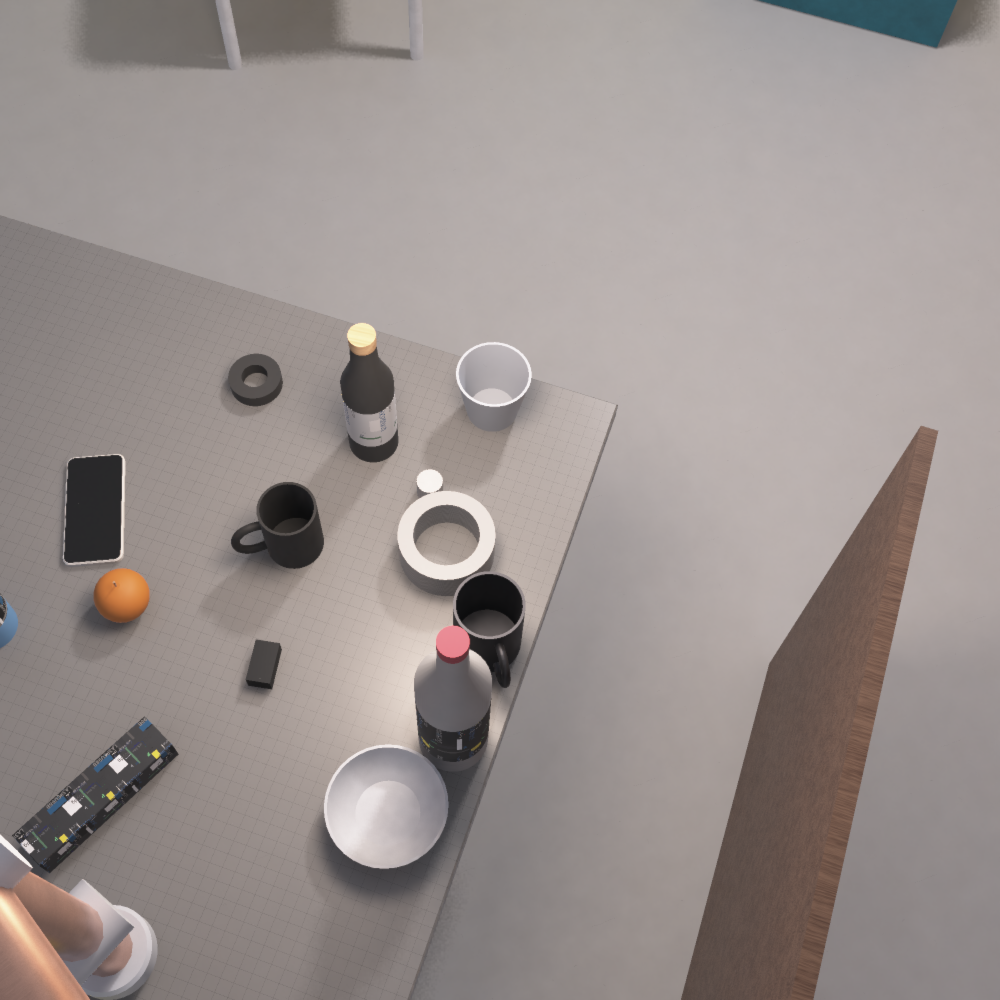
(1) need distance the mug near (x=491, y=615) to the box near (x=95, y=795)
Use metres.
Solution: 0.47m.
(2) What's the depth of the spot at (x=462, y=255) in this frame in metres?
Solution: 2.56m.
(3) Find the distance between the spot at (x=277, y=366) and the camera. Use metres.
Solution: 1.62m.
(4) Estimate the true distance between the spot at (x=793, y=241) and the bowl near (x=386, y=806). Use metres.
Solution: 1.62m.
(5) How far off is the box near (x=95, y=795) from whoever took this picture in metres?
Solution: 1.36m.
(6) Find which of the spot at (x=920, y=65) and the mug near (x=491, y=615) lies farther from the camera.
Solution: The spot at (x=920, y=65).
(7) Distance, the spot at (x=920, y=65) to the spot at (x=281, y=546) in metres?
Solution: 2.02m.
(8) Next, the distance between the spot at (x=462, y=255) and the spot at (x=302, y=530). Use metres.
Solution: 1.23m.
